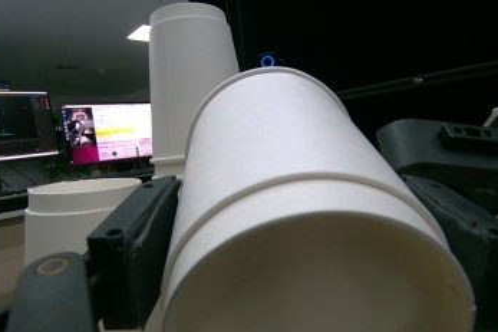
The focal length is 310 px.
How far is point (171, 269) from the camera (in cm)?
6.4
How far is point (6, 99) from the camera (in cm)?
158.8
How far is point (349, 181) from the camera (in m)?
0.063
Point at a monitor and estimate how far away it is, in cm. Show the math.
Position in the image: (106, 127)
Opposite edges: (105, 104), (107, 161)
Apparent size = sqrt((107 - 105)^2 + (161 - 104)^2) = 57 px
Physical size: about 34.8 cm
Distance = focal length * physical size / apparent size = 310 * 34.8 / 57 = 189.3 cm
